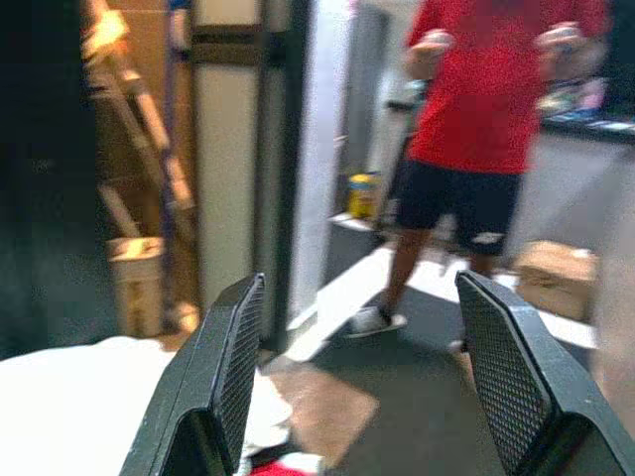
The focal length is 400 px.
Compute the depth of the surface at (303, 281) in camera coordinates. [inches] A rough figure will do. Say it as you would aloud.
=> Forty-nine inches
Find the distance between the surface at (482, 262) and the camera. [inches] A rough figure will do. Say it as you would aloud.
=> Forty-seven inches
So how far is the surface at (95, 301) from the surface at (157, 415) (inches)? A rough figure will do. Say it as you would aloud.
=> Eighteen inches
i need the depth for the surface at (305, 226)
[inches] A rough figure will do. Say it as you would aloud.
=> Forty-six inches
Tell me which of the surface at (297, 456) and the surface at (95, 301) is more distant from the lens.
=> The surface at (95, 301)
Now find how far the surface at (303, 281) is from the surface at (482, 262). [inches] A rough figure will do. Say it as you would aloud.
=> Twenty-one inches
